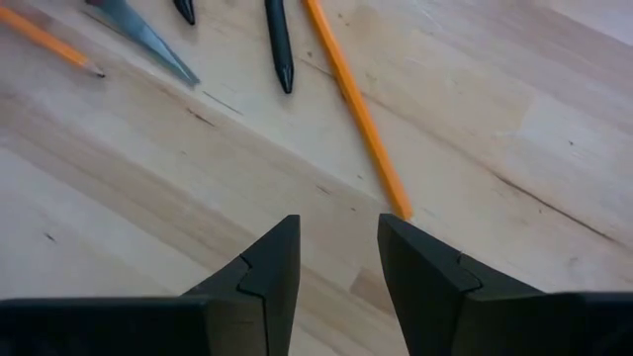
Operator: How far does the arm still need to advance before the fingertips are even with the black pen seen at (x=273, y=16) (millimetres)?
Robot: Approx. 93 millimetres
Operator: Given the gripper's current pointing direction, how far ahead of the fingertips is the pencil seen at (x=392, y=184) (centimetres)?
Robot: Approx. 5.0 centimetres
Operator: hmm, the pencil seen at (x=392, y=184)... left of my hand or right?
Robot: Right
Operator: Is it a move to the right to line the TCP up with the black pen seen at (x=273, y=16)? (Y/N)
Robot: N
